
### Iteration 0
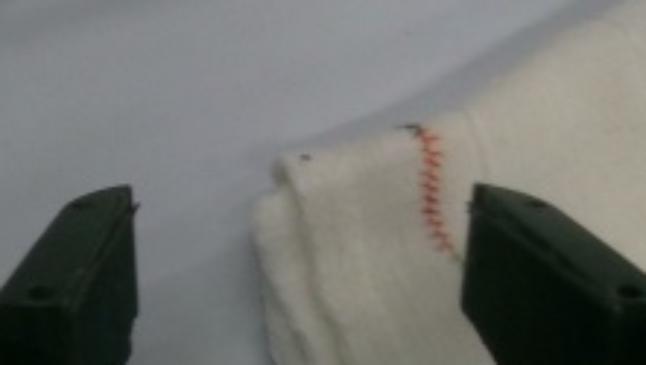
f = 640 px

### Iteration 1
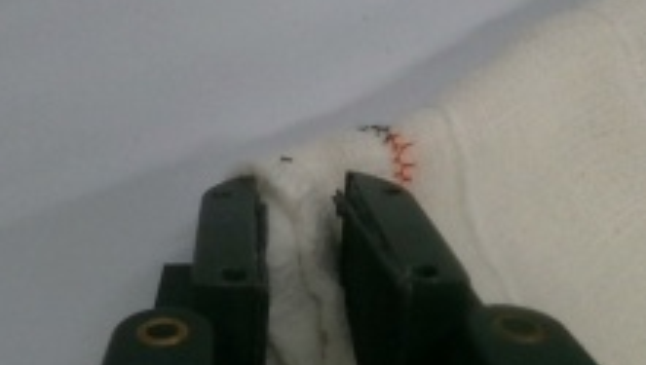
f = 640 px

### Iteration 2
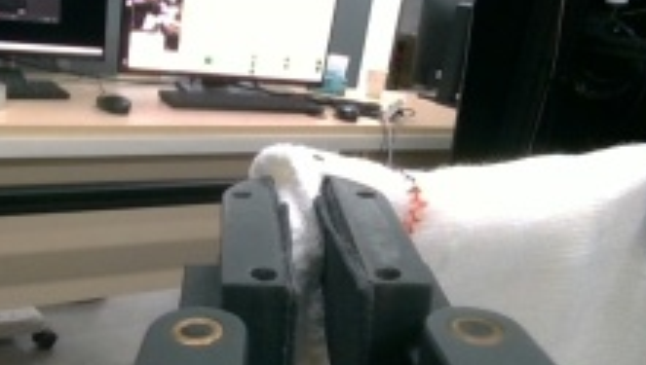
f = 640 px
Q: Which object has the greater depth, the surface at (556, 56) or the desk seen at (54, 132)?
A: The more distant is the surface at (556, 56).
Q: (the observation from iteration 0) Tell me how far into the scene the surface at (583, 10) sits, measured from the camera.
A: Approximately 18.8 cm.
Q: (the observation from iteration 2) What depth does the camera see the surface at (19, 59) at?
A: 156.6 cm from the camera.
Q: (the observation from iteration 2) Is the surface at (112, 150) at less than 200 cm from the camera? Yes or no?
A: Yes.
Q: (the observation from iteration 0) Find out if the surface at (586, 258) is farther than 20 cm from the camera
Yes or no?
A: No.
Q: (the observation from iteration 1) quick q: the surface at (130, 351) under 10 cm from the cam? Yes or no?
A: Yes.
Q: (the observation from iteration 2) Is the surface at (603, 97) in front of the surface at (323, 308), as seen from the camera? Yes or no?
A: No.
